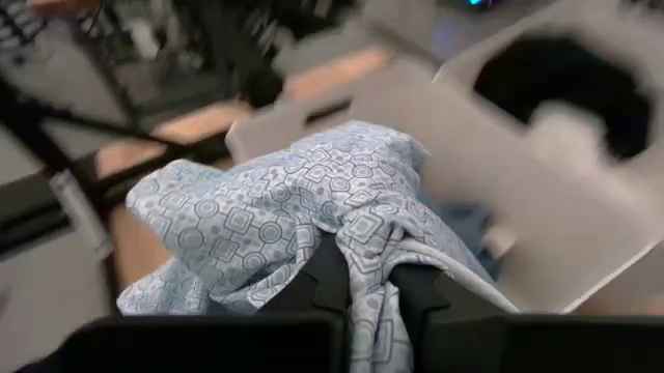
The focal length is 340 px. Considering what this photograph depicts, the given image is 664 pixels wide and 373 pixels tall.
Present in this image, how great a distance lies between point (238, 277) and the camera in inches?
4.41

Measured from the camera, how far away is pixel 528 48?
479 mm

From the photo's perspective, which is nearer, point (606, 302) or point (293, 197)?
point (293, 197)

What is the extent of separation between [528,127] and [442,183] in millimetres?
153

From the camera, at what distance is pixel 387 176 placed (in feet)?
0.358

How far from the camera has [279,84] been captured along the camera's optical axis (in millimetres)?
642

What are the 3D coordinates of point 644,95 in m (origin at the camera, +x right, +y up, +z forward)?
(0.452, 0.130, 0.478)

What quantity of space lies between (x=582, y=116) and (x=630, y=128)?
0.338 ft

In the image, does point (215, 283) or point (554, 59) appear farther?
point (554, 59)

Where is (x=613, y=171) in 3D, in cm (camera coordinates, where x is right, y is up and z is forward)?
(40.0, 2.1, 46.9)

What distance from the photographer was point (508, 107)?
19.22 inches

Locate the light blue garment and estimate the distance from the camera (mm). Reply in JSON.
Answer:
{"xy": [365, 259], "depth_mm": 79}

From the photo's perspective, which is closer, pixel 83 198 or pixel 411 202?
pixel 411 202

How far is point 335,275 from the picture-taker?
0.071 metres

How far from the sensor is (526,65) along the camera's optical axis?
475 mm

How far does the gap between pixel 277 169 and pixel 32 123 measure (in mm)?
562

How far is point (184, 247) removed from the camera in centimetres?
11.1

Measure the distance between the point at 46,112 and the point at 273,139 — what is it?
14.25 inches
